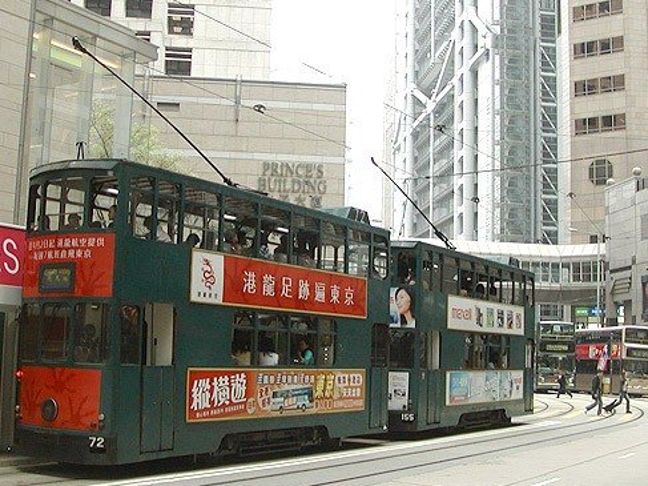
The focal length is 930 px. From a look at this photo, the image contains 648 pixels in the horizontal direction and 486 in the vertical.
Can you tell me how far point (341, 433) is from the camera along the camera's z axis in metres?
16.4

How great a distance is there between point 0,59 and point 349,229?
314 inches

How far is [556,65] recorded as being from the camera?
75.2 metres

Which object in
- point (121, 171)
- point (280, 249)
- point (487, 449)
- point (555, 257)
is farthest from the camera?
point (555, 257)

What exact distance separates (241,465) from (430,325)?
6656 mm

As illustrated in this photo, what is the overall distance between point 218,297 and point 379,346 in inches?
200

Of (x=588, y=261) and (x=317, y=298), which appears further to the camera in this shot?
(x=588, y=261)

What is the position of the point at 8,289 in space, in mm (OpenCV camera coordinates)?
(-4626, 683, 13624)

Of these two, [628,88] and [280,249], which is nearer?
[280,249]

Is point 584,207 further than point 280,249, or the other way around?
point 584,207

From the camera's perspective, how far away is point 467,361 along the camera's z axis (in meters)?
21.1

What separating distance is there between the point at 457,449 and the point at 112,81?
14.4 meters

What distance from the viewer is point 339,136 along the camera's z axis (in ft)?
152

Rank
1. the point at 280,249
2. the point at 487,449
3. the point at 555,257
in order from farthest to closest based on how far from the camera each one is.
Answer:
the point at 555,257 → the point at 487,449 → the point at 280,249

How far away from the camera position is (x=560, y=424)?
25.1 m

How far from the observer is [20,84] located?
18.9 metres

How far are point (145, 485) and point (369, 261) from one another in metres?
7.13

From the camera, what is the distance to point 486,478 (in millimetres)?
13090

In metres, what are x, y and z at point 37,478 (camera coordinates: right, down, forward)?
(-3.67, 3.02, 11.95)

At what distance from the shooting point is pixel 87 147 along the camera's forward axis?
24649mm

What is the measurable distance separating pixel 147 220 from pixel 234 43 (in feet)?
144

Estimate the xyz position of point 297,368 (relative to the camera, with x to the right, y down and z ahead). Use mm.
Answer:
(-432, 2028, 15096)

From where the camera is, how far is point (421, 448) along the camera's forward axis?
17.6 metres
